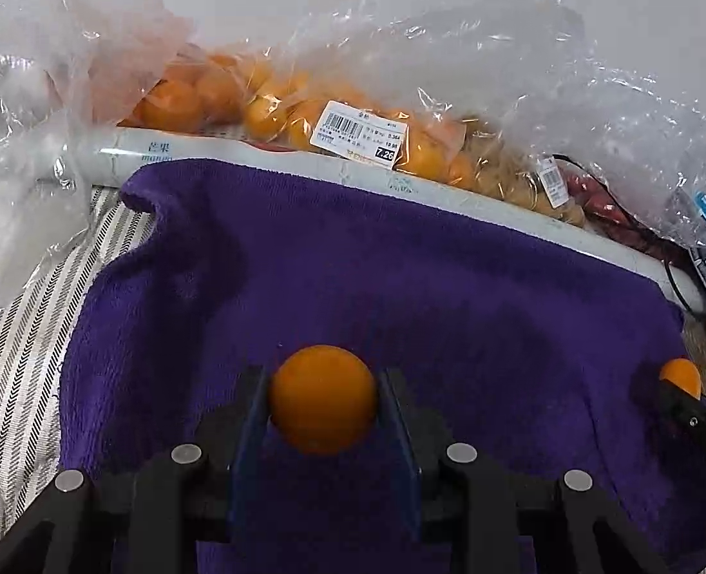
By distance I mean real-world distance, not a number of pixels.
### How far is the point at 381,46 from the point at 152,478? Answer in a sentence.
The point at 152,478 lies at a distance from the point at 381,46 of about 30.4 cm.

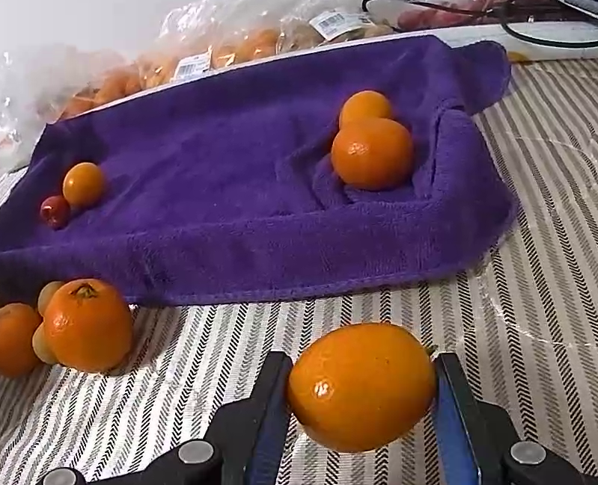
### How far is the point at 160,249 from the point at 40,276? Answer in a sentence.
The point at 40,276 lies at a distance from the point at 160,249 of about 9.7 cm.

